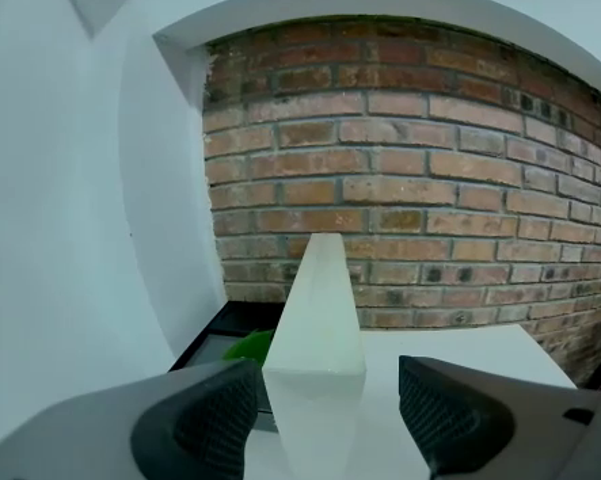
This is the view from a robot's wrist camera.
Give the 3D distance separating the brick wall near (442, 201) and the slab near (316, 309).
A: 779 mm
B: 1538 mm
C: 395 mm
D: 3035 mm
C: 395 mm
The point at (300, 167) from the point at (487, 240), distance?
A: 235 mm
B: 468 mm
B: 468 mm
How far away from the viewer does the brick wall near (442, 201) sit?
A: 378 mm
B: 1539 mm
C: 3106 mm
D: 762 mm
A: 378 mm
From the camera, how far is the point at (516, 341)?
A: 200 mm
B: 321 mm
B: 321 mm
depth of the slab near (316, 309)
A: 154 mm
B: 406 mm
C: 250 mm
A: 154 mm
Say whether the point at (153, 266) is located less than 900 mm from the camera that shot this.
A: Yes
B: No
A: Yes
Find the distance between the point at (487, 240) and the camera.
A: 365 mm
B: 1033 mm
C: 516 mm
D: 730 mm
A: 365 mm
